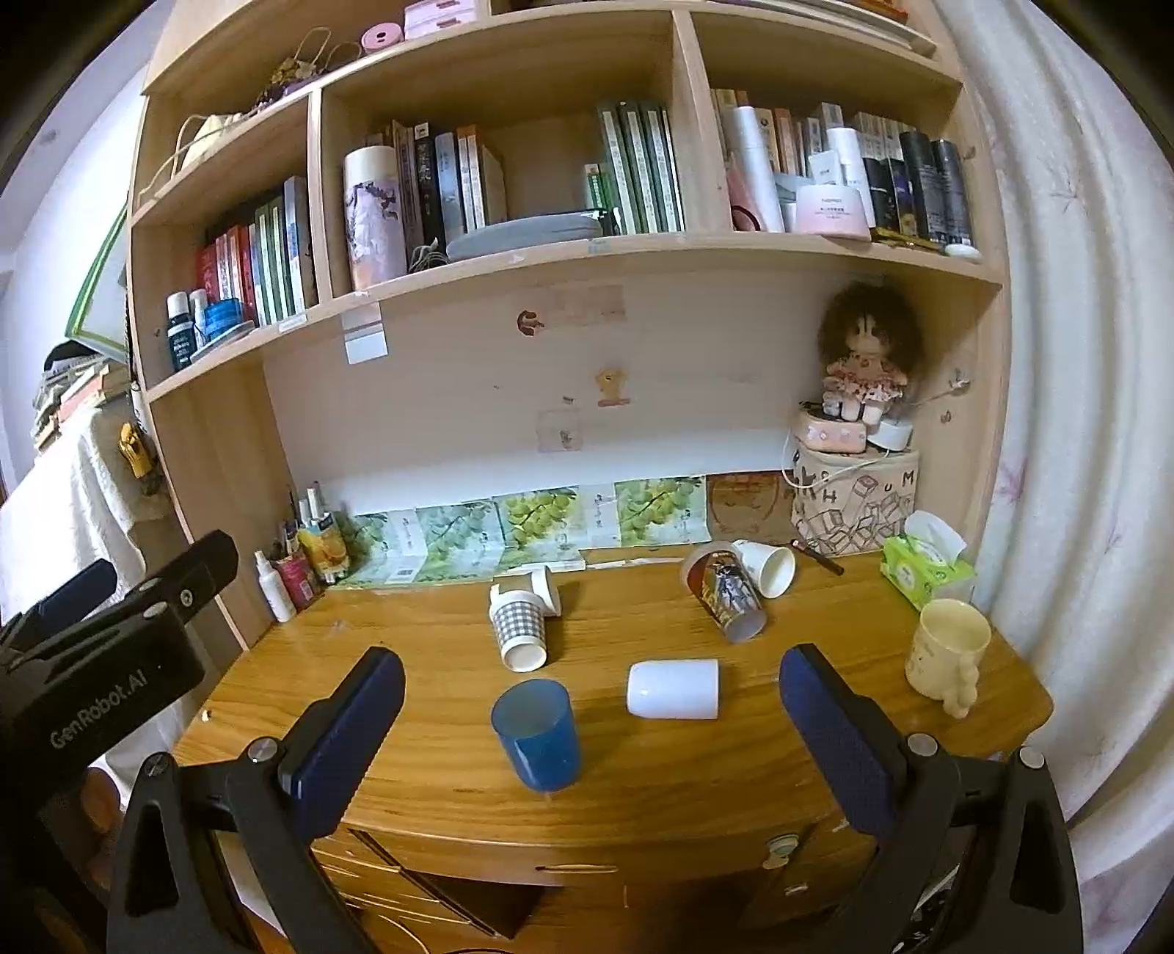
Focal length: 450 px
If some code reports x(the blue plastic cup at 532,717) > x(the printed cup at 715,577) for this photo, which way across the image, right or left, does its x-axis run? Left
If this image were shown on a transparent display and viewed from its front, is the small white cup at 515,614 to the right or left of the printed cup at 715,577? Left
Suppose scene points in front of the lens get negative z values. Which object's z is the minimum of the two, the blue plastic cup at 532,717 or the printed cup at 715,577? The printed cup
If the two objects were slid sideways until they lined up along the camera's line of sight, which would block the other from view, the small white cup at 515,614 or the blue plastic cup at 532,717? The blue plastic cup
